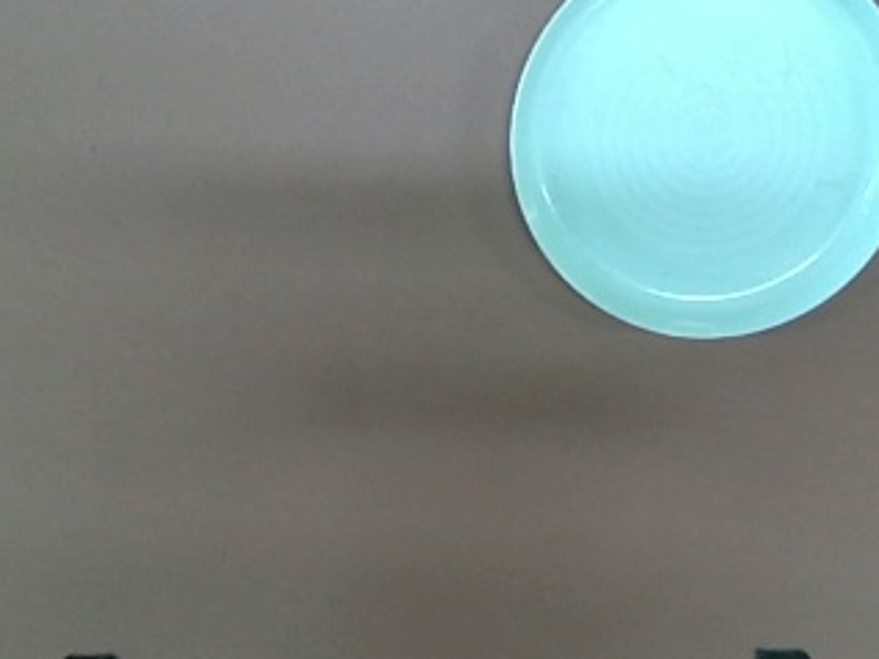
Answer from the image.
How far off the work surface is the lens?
The camera is at 496 mm.
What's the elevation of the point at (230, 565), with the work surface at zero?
It's 0 mm up.
